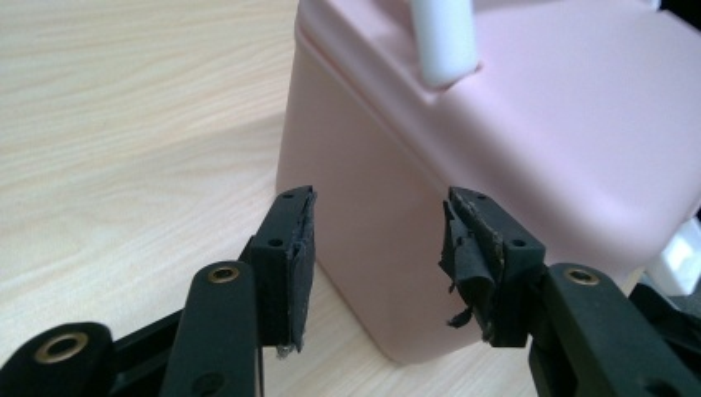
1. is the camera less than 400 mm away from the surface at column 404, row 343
Yes.
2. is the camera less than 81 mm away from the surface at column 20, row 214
No.
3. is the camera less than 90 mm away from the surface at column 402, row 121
No.
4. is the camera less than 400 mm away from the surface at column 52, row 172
Yes.
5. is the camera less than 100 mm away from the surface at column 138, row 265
No.
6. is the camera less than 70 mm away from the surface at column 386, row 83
No.
